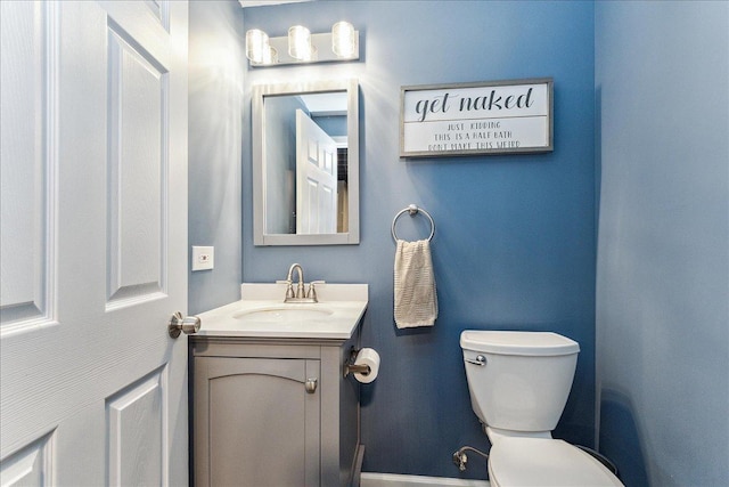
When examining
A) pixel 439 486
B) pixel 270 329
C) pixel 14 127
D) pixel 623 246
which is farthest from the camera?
pixel 439 486

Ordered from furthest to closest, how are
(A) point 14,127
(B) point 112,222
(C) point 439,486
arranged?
1. (C) point 439,486
2. (B) point 112,222
3. (A) point 14,127

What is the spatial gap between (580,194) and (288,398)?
4.53 ft

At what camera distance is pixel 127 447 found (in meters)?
0.70

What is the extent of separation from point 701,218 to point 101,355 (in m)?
1.39

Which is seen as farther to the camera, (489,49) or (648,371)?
(489,49)

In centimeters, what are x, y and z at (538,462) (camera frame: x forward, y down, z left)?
(102, 65, -51)

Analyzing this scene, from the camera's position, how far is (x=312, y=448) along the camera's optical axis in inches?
39.6

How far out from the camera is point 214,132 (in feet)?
4.42

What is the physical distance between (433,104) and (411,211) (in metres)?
0.48

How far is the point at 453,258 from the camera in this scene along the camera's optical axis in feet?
4.94

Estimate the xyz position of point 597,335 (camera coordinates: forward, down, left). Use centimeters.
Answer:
(142, 38, -96)

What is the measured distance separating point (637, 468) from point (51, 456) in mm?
1556

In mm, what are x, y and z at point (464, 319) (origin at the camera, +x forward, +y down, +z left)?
(1497, 331, -433)

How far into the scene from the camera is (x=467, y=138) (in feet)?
4.88

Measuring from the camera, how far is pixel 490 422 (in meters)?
1.28

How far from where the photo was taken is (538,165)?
1.47 m

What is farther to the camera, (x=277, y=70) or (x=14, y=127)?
(x=277, y=70)

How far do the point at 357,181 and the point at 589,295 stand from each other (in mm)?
1097

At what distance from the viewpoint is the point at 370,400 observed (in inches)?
60.5

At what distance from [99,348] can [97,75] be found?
0.50 meters

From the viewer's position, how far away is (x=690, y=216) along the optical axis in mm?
915

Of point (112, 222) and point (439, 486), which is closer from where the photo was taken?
point (112, 222)
